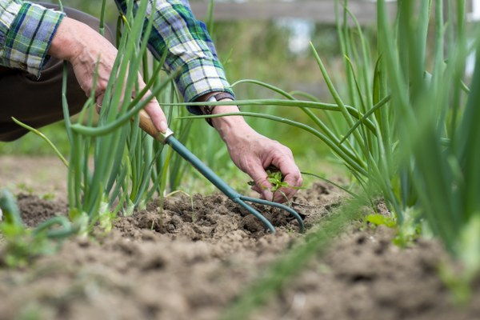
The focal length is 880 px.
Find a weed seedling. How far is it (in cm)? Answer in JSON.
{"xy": [276, 181], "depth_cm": 160.8}
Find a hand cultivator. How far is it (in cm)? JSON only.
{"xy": [213, 176], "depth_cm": 156.0}
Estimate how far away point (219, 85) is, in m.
1.771
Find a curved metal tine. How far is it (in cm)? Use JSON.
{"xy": [278, 206], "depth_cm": 157.5}
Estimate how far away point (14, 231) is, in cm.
113.7
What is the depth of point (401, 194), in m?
1.324
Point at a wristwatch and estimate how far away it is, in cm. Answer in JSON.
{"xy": [214, 100], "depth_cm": 175.2}
